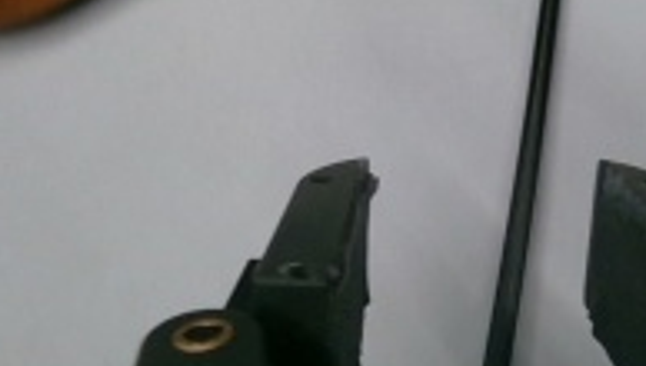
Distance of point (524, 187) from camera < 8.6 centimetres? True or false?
False
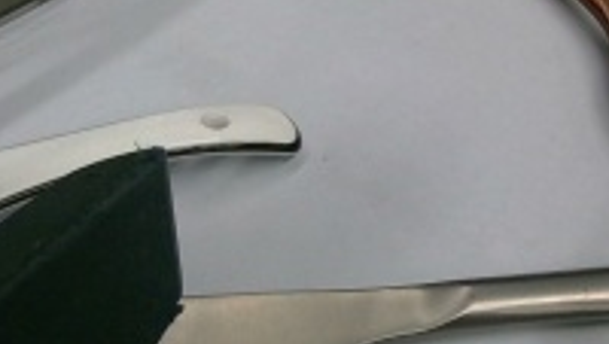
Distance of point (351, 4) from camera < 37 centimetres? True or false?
True
